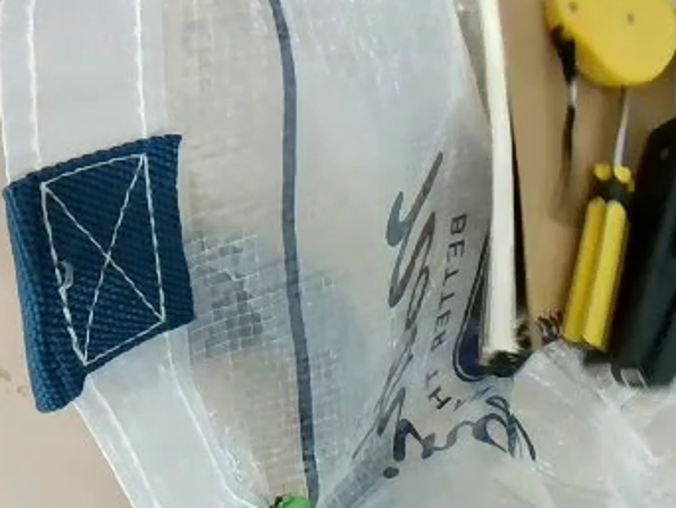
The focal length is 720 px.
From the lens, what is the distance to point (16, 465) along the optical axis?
0.35m

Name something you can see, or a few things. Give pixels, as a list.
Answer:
- yellow-handled screwdriver (595, 250)
- yellow tape measure (615, 22)
- white stick (495, 121)

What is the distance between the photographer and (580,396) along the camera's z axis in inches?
10.97

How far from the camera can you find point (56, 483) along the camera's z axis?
34.7 cm

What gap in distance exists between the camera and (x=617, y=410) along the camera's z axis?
28.3 cm
